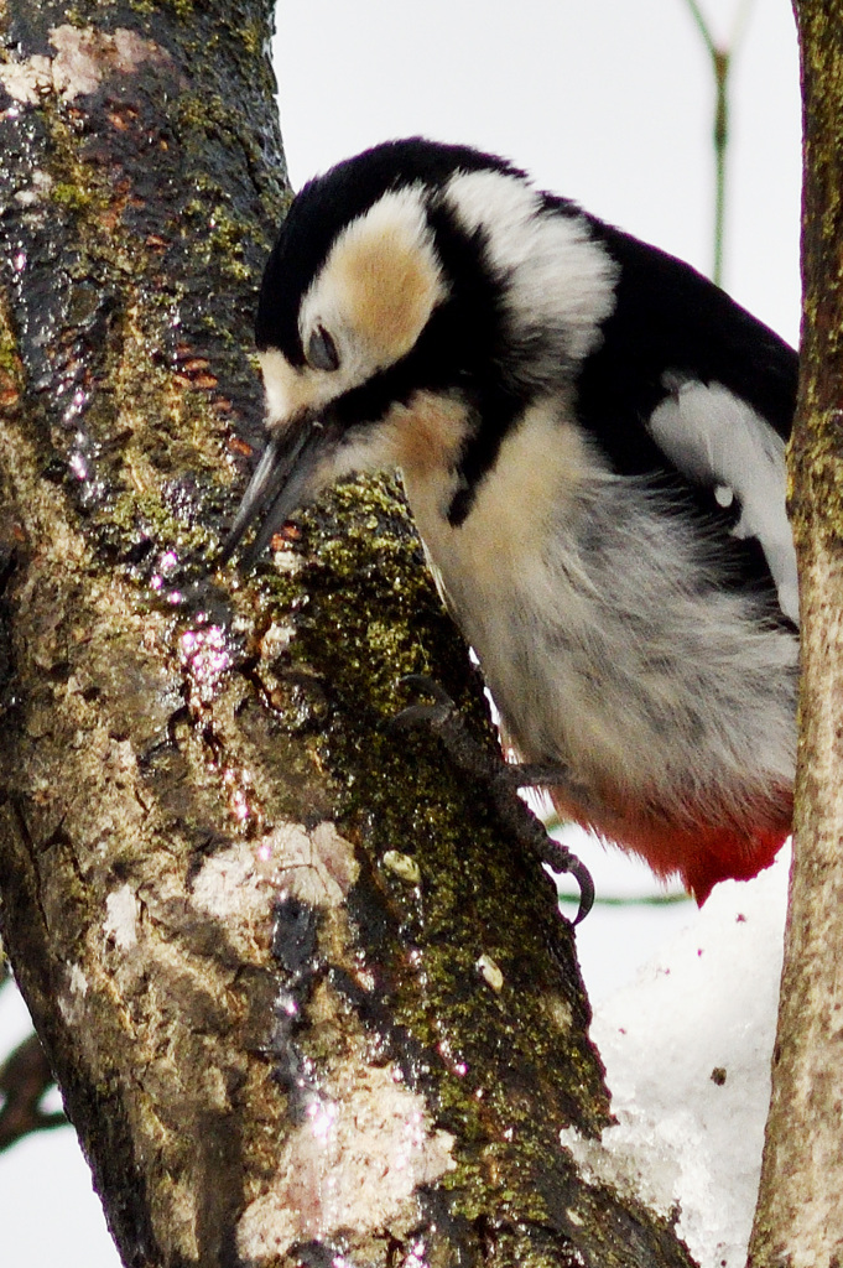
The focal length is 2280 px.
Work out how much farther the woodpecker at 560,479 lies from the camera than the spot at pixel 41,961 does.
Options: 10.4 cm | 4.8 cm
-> 4.8 cm
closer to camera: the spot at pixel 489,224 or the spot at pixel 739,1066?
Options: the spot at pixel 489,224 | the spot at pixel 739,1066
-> the spot at pixel 739,1066
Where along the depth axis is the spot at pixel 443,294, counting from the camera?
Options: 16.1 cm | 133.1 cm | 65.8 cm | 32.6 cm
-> 32.6 cm
